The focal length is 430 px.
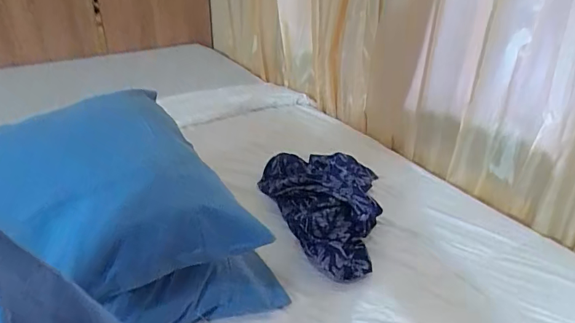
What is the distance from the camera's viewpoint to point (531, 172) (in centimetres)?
91.5

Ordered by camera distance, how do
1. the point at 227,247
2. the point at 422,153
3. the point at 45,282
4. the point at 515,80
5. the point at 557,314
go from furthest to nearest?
1. the point at 422,153
2. the point at 515,80
3. the point at 557,314
4. the point at 227,247
5. the point at 45,282

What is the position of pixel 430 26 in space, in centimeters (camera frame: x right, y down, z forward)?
(30.8, -29.1, 93.4)

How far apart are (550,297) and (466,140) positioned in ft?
1.401

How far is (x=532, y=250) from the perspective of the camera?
2.710ft

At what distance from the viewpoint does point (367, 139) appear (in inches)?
48.88

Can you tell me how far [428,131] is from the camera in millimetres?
1239

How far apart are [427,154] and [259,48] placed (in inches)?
28.82

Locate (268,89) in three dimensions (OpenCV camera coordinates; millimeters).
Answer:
(-66, -247, 1496)

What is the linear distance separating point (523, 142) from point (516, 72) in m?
0.158

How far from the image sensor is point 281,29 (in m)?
1.348

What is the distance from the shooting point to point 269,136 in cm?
123.2

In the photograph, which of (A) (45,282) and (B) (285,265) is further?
(B) (285,265)

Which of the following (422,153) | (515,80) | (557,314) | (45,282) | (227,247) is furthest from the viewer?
(422,153)

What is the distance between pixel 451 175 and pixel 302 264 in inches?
19.73

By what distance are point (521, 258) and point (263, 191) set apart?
54.0 cm

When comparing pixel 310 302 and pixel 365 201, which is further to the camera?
pixel 365 201

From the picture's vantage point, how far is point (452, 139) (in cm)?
121.9

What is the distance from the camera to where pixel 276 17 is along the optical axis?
1340mm

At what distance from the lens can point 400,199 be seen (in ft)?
3.184

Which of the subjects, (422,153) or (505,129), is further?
(422,153)

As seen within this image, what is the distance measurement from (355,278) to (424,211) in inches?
10.15

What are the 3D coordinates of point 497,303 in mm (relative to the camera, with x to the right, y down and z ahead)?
(357, 241, 733)
